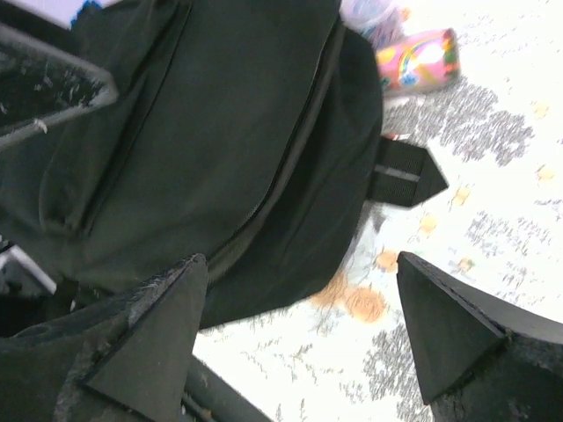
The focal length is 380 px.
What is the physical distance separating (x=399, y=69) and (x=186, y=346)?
28.1cm

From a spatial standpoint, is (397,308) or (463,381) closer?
(463,381)

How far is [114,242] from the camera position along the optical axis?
288mm

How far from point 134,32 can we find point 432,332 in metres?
0.36

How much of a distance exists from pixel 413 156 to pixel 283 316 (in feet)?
0.56

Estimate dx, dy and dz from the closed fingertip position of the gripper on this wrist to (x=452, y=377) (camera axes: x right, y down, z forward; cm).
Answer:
(3.5, 2.1, -5.8)

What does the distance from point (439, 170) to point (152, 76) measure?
254mm

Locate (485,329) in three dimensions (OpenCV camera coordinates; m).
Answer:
(0.042, 0.024, 0.075)

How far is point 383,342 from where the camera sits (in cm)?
28.3

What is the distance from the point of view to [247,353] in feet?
1.06

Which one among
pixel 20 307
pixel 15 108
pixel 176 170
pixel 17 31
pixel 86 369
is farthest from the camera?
pixel 20 307

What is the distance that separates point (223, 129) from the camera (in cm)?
27.0

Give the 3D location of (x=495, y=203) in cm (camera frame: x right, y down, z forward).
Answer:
(16.6, -0.6, 28.4)

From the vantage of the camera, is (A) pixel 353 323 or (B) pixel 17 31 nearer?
(B) pixel 17 31

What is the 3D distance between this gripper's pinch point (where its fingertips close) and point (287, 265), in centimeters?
10.1

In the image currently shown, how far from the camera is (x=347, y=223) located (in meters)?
0.28

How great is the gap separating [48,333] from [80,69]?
12.1cm

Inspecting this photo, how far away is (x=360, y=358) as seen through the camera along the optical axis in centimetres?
28.6

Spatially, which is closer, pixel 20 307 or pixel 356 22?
pixel 356 22

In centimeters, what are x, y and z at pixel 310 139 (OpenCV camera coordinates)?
(1.8, -4.3, 22.8)

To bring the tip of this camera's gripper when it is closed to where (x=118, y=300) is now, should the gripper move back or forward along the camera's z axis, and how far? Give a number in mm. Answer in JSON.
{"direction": "back", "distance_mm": 49}

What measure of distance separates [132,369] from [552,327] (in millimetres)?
92

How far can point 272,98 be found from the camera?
0.813 ft

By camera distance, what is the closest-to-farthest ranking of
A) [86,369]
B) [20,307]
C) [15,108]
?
[86,369]
[15,108]
[20,307]

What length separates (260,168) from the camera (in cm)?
23.0

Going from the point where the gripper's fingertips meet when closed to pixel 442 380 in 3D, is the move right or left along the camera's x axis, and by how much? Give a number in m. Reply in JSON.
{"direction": "right", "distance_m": 0.035}

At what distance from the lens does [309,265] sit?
0.27m
